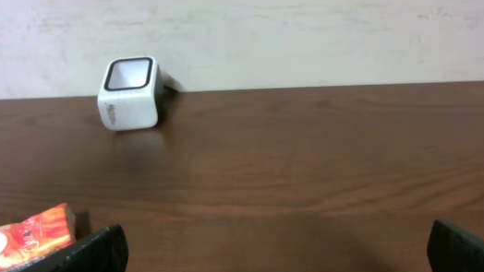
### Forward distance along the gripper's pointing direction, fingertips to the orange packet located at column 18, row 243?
About 131 millimeters, forward only.

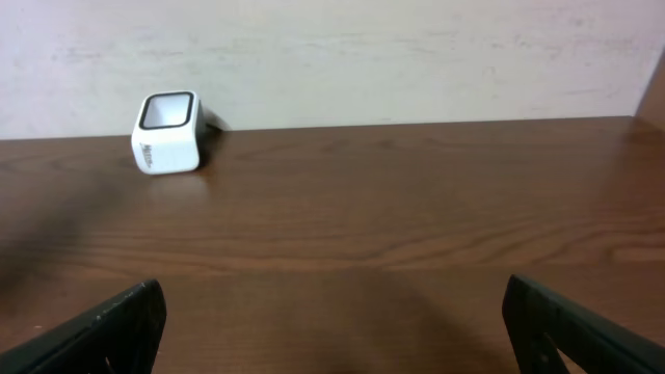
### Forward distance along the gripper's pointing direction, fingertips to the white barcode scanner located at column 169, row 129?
About 386 millimeters, forward only.

